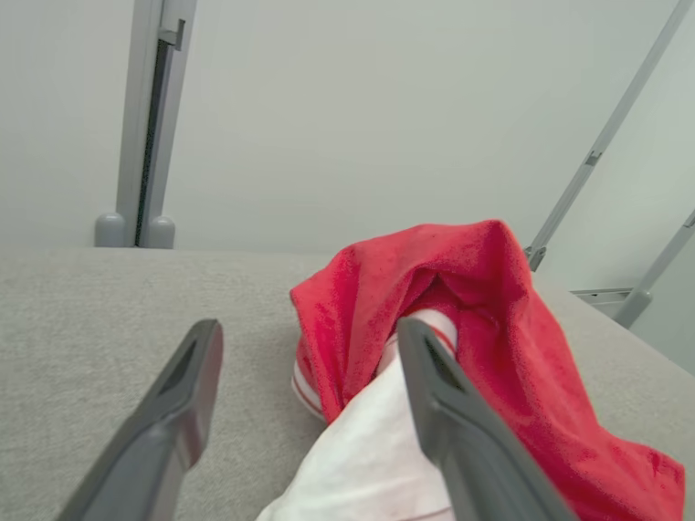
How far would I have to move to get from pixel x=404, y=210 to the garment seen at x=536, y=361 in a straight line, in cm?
76.4

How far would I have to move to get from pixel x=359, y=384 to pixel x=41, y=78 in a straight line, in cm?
54.2

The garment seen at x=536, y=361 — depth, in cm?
17.4

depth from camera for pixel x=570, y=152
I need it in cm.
109.3

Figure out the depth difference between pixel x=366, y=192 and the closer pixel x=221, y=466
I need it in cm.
66.3

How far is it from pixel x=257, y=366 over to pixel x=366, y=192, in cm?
63.0

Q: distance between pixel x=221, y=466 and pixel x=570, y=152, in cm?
112.9

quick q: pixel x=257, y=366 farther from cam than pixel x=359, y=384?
Yes.

